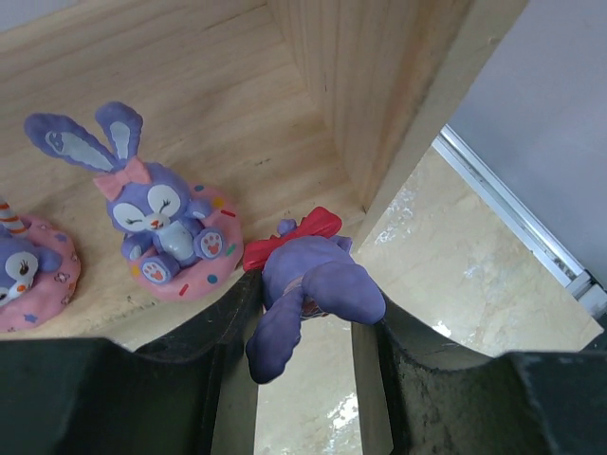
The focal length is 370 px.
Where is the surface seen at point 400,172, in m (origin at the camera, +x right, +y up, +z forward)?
(0.035, 0.023, 0.145)

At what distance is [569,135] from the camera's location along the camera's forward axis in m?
0.342

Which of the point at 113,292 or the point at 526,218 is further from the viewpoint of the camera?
the point at 526,218

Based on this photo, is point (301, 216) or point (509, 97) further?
point (509, 97)

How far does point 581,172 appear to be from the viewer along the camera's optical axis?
357 millimetres

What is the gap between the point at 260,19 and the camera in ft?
0.735

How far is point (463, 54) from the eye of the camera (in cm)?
7.2

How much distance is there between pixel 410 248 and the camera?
413mm

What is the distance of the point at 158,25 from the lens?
0.227 metres

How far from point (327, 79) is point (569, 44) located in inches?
9.72

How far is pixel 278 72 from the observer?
0.218 m

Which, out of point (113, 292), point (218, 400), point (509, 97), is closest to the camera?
point (218, 400)

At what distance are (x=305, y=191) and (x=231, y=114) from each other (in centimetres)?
6.3

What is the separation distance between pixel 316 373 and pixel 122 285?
0.829ft

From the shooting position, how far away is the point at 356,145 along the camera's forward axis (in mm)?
161

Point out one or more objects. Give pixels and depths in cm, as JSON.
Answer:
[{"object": "board", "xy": [191, 95], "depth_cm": 21.8}, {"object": "red bow", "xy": [318, 224], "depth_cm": 15.8}]

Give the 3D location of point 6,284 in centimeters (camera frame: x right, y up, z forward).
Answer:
(-13.4, -2.3, 16.2)

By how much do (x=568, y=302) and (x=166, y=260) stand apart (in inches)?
16.35
